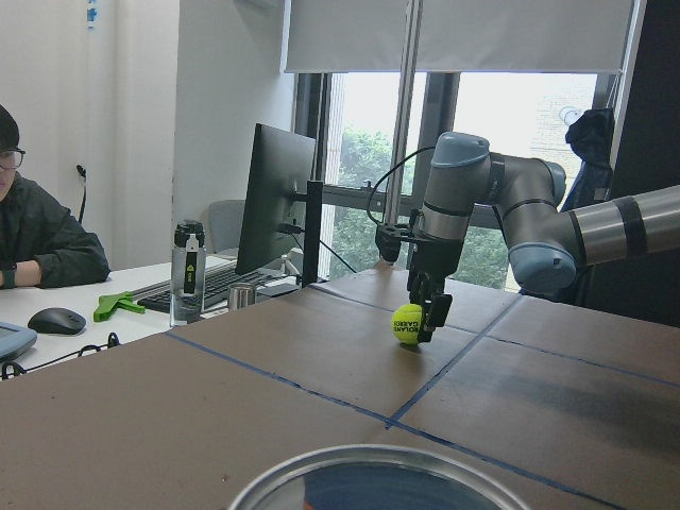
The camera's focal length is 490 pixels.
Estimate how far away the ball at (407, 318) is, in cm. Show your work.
True span ≈ 6.6 cm
Edges: (407, 304), (407, 344)
Apparent span = 344 − 304 = 40 px
Distance from the camera = focal length × true span / apparent span = 490 × 6.6 / 40 = 80.8 cm
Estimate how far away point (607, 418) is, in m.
0.638
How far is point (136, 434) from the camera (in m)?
0.502
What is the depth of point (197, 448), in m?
0.488
